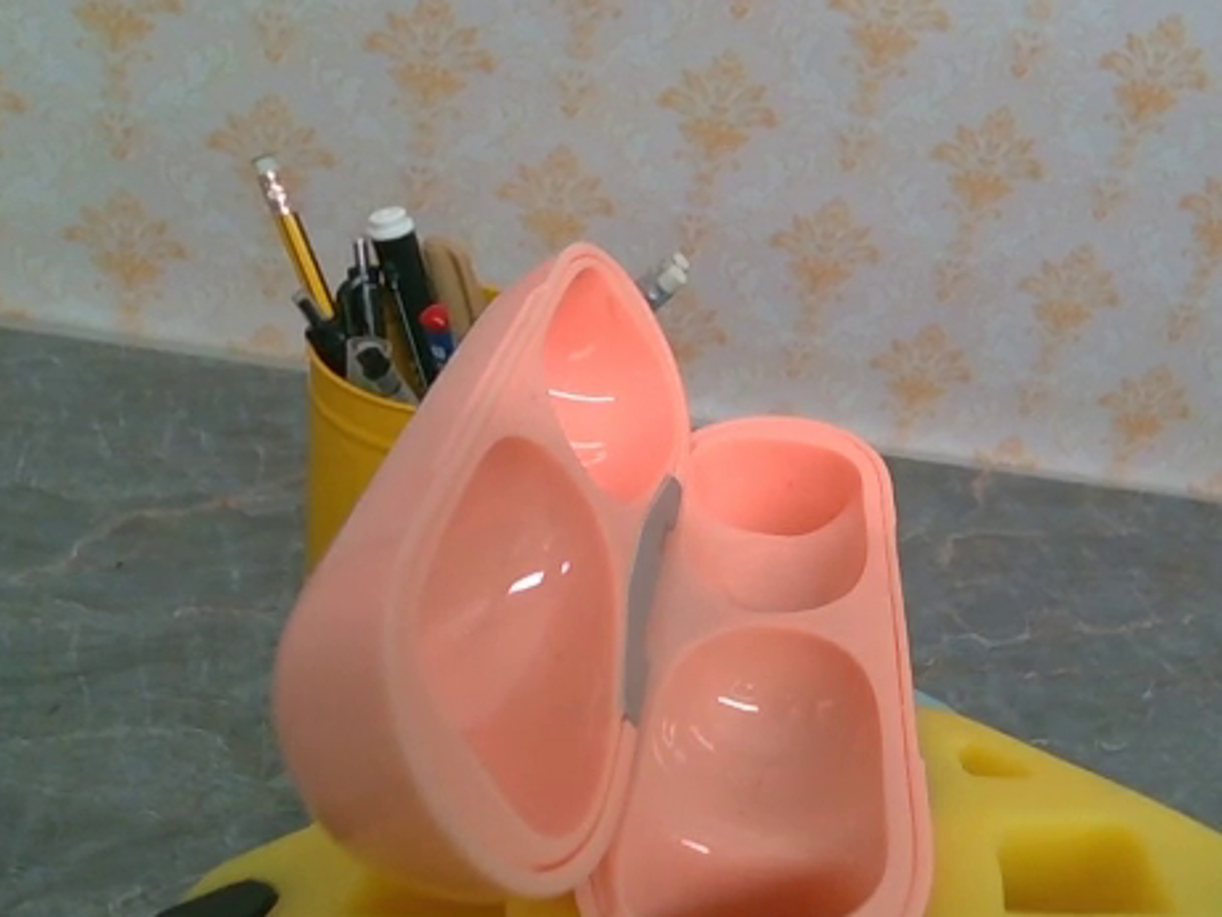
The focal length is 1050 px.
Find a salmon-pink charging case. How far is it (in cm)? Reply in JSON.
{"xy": [592, 653], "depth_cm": 7.0}
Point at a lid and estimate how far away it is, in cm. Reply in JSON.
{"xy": [457, 679], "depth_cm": 6.0}
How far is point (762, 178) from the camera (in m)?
0.54
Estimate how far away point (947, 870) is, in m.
0.06
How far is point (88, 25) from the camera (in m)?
0.48
